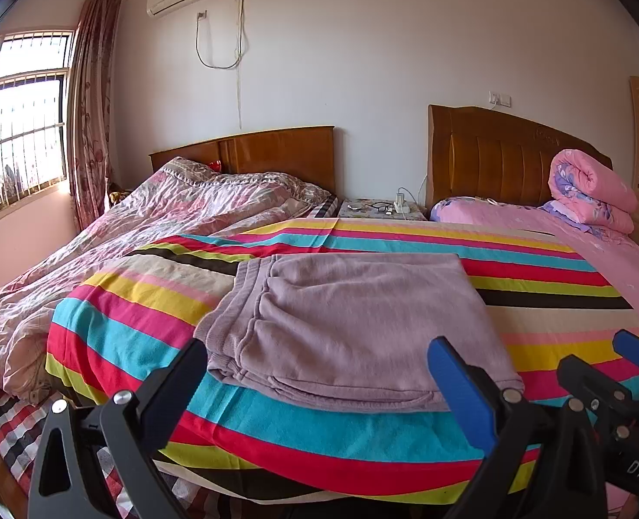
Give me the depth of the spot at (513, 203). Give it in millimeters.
1366 mm
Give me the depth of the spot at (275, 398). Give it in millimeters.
217 mm
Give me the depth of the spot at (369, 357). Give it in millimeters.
227 mm
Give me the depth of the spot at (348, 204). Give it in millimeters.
1616 mm
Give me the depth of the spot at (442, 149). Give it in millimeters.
1401 mm
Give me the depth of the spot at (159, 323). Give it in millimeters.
313 mm
